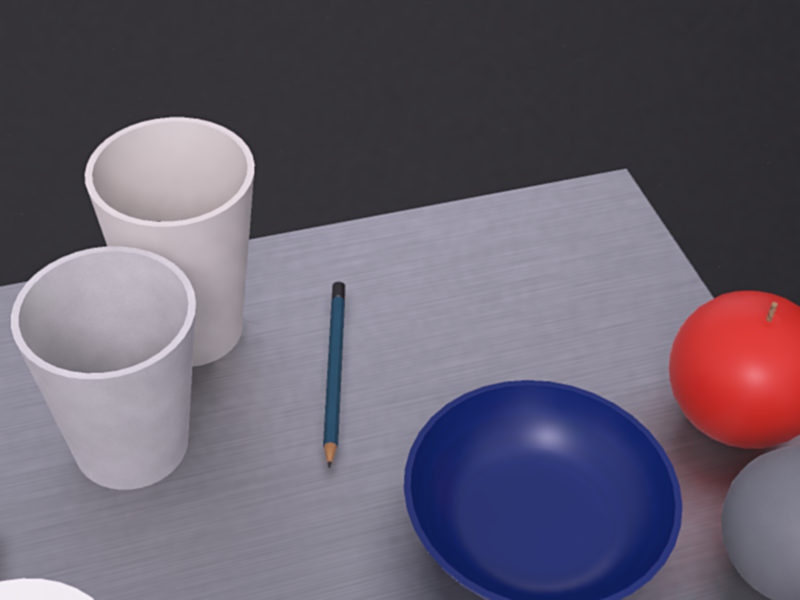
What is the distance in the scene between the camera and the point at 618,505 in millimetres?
543

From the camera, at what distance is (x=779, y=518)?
1.579 feet

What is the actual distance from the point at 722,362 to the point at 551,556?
114 millimetres

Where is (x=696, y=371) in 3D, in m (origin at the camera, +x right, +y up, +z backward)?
(0.133, -0.032, -0.545)

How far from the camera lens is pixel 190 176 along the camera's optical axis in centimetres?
58.3

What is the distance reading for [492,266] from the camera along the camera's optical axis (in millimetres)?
655

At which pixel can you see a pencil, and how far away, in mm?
(334,371), 591 mm

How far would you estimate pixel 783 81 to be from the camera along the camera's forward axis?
2.358 m

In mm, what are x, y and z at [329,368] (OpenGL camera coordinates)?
(-35, -34, -594)

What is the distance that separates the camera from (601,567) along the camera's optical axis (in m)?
0.522

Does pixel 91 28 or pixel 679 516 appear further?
pixel 91 28

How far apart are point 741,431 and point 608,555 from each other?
3.26 inches

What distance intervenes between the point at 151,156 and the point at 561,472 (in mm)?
242

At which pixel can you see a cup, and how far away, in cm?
(111,333), 55.1 cm

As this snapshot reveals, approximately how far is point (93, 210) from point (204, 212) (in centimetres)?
150.0

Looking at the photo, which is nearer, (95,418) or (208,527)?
(95,418)

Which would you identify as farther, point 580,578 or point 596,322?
point 596,322

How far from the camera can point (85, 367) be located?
554 mm

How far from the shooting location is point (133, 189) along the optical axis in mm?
576
